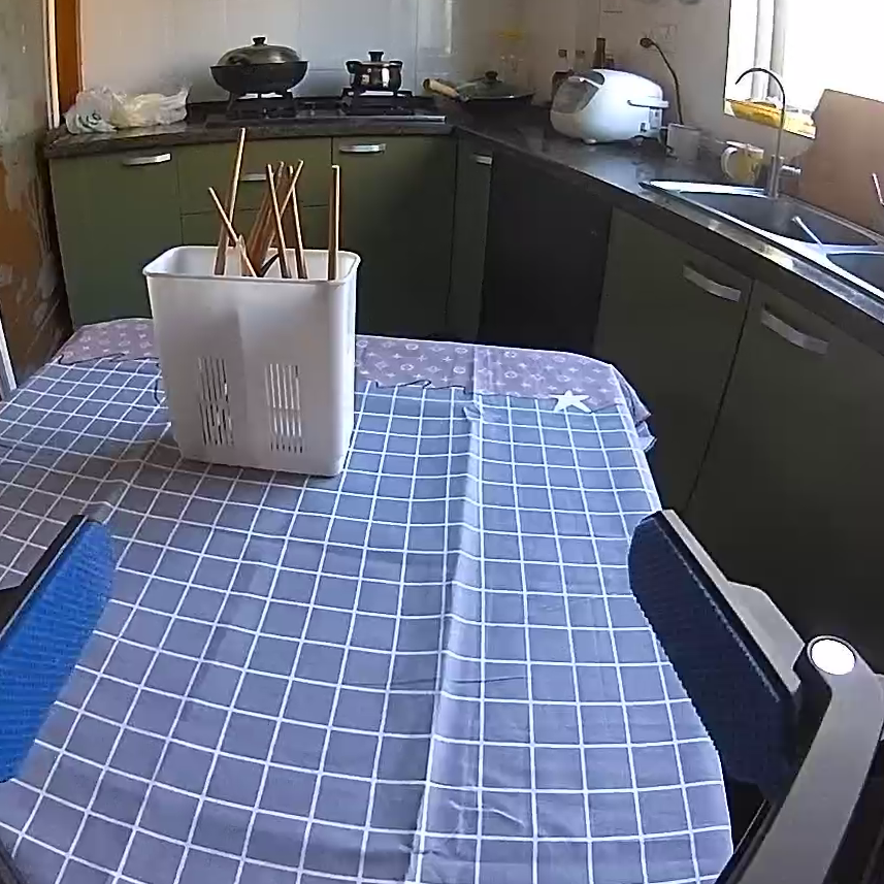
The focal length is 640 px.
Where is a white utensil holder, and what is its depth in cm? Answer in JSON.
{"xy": [257, 360], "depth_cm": 42.8}
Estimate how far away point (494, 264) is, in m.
1.735
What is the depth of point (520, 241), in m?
1.561
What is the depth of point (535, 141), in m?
1.574
